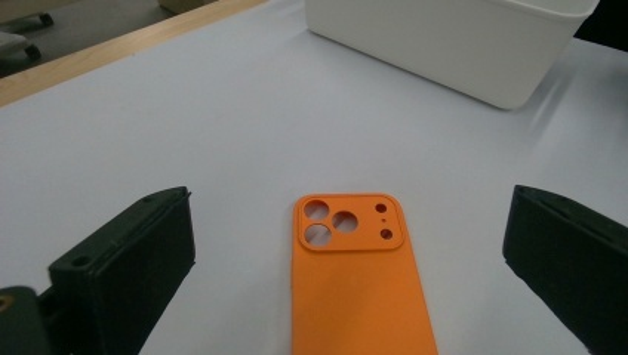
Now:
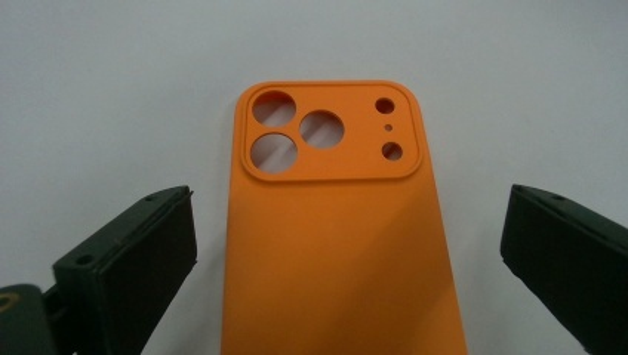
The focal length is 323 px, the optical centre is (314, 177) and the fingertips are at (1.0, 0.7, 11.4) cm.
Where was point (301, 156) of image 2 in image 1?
[333, 236]
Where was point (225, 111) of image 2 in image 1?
[285, 211]
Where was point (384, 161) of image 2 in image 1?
[382, 240]
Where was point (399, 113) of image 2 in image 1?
[389, 212]
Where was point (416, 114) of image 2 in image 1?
[400, 212]
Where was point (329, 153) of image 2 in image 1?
[349, 235]
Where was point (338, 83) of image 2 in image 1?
[353, 195]
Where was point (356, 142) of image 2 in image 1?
[365, 229]
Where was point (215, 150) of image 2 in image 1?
[280, 233]
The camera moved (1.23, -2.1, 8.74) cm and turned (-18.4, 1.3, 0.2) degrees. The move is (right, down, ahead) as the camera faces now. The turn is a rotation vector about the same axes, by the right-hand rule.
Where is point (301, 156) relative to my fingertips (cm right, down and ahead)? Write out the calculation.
In image 1: (333, 236)
Lens distortion: small
With the camera's turn undone = (333, 236) rotated by (18.4, -1.3, -0.2) degrees = (326, 131)
Parallax in x = 326 − 301 = 25 px
Pixels from centre = 326 − 314 = 12 px
Depth = (focal length × move right − pixels from centre × move ahead) / parallax = (323 × 1.23 − 12 × 8.74) / 25 = (397.29 − 104.88) / 25 = 292.41 / 25 = 11.7 cm
Right of the camera = (x − centre x) × depth / focal length = (301 − 314) × 11.7 / 323 = -0.5 cm
Down from the camera = (y − centre y) × depth / focal length = (156 − 177) × 11.7 / 323 = -0.8 cm
From the fingertips = (right, down, depth) − fingertips = (-0.5, -0.8, 11.7) − (1.0, 0.7, 11.4) = (-1.5, -1.5, 0.3) cm
Is that point where the fingertips would close? maybe
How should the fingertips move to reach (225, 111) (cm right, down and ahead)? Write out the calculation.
In image 1: (285, 211)
Lens distortion: small
With the camera's turn undone = (285, 211) rotated by (18.4, -1.3, -0.2) degrees = (277, 106)
Parallax in x = 277 − 225 = 52 px
Pixels from centre = 277 − 314 = -37 px
Depth = (focal length × move right − pixels from centre × move ahead) / parallax = (323 × 1.23 − (-37) × 8.74) / 52 = (397.29 − (-323.38)) / 52 = 720.67 / 52 = 13.9 cm
Right of the camera = (x − centre x) × depth / focal length = (225 − 314) × 13.9 / 323 = -3.8 cm
Down from the camera = (y − centre y) × depth / focal length = (111 − 177) × 13.9 / 323 = -2.8 cm
From the fingertips = (right, down, depth) − fingertips = (-3.8, -2.8, 13.9) − (1.0, 0.7, 11.4) = (-4.8, -3.5, 2.5) cm
Is that point where the fingertips would close? no
